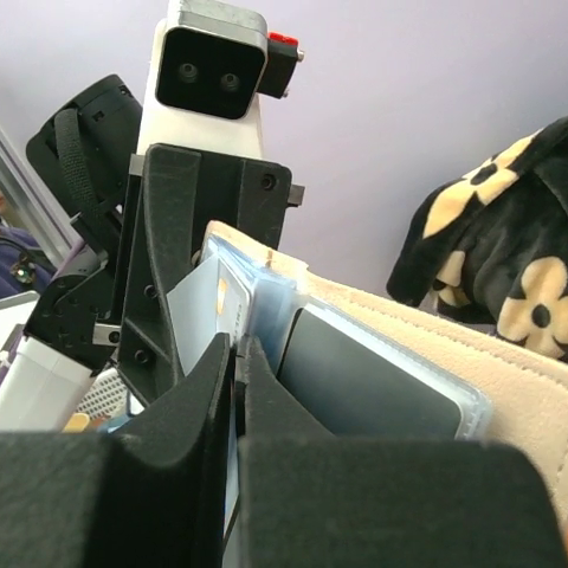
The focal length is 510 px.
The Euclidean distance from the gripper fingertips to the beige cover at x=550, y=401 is 83 millimetres.
